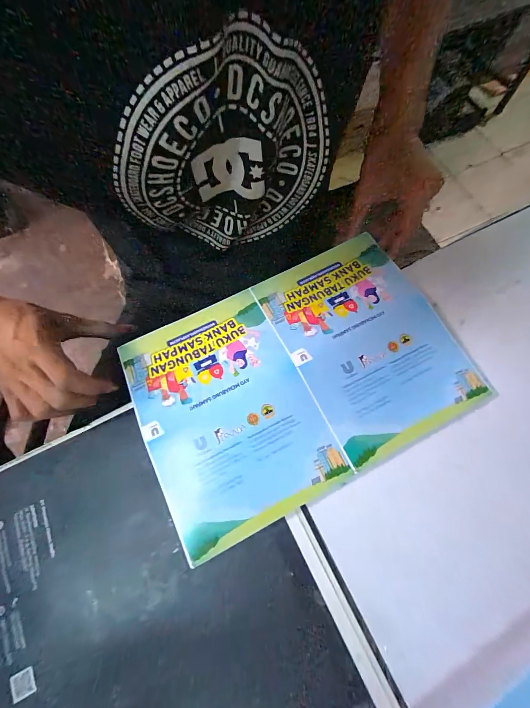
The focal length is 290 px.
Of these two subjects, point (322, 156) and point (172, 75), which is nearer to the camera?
point (172, 75)

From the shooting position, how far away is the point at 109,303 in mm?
1346

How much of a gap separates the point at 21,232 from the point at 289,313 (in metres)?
1.714

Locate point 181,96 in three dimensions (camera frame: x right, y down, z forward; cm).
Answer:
(-5.6, -17.1, 19.6)

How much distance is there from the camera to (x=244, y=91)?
0.719 feet

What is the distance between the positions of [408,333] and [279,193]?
0.201 metres

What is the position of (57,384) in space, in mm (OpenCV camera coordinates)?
(-173, 25, 245)

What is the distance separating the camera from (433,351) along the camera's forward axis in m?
0.286

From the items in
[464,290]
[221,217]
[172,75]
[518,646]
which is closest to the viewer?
[172,75]

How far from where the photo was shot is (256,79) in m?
0.206

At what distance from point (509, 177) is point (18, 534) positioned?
0.811 m

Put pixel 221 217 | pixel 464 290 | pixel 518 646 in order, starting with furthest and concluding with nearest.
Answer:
1. pixel 464 290
2. pixel 221 217
3. pixel 518 646

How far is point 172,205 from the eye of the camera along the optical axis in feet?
0.957

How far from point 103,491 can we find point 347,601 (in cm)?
22.1

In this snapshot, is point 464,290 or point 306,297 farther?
point 464,290

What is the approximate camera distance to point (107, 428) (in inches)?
10.89

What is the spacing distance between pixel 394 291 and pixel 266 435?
0.650 feet

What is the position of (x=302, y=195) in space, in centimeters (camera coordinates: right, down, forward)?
(4.0, -17.2, 31.9)

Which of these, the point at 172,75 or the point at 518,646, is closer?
the point at 172,75

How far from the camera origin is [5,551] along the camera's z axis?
9.49 inches

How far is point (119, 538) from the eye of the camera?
247 mm

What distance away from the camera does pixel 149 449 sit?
25.9cm

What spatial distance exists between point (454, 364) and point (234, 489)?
23.4 cm
